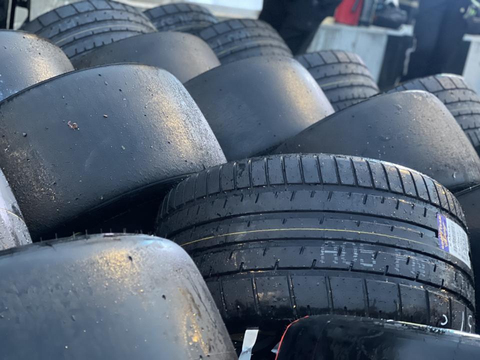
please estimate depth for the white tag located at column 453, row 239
5.9 feet

